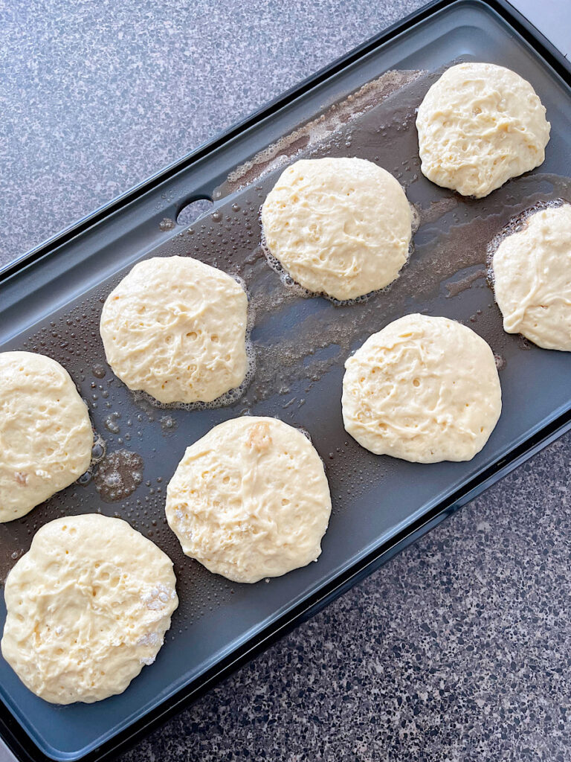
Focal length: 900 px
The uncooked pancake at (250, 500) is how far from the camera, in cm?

55.7

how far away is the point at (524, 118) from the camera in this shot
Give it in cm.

59.5

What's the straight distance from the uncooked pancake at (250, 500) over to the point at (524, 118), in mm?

307

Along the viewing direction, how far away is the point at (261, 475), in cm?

56.3

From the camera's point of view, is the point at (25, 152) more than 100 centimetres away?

Nope

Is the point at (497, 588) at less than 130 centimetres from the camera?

Yep

